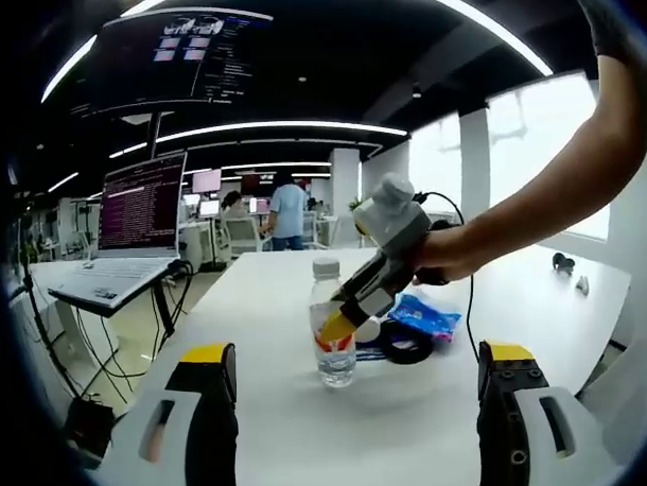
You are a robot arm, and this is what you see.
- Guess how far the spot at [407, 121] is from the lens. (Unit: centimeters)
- 387.0 cm
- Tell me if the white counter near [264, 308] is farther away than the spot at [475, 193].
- no
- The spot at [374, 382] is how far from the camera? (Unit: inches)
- 10.9 in
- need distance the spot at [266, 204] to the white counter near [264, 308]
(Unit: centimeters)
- 311.4 cm
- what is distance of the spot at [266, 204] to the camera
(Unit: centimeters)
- 345.5 cm
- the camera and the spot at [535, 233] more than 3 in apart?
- yes
